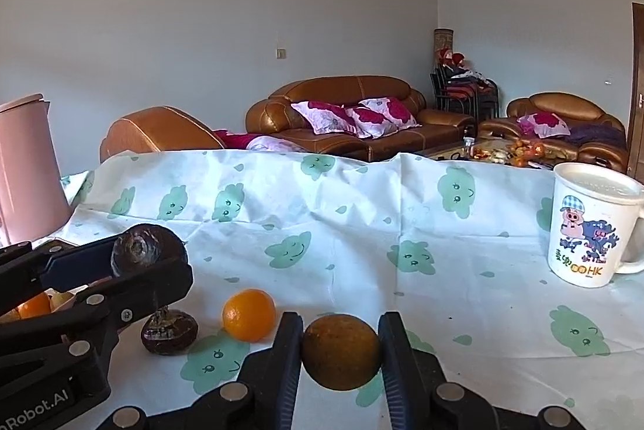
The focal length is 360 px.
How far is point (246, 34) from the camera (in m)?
2.529
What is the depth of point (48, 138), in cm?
41.2
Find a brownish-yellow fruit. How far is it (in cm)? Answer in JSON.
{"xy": [340, 351], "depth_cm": 10.3}
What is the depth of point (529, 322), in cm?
24.1
